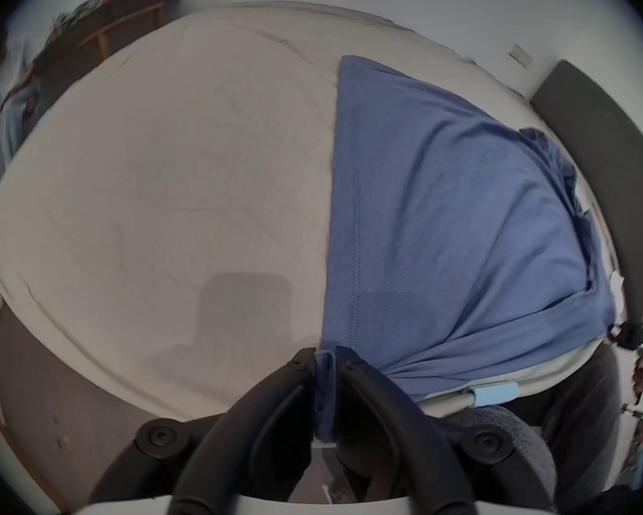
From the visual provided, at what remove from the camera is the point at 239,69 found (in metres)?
0.211

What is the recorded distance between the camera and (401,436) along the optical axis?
0.049 m

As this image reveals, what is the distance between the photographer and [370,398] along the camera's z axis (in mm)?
70

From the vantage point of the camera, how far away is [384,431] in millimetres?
56

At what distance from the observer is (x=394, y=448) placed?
0.046 m

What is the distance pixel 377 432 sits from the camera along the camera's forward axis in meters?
0.060
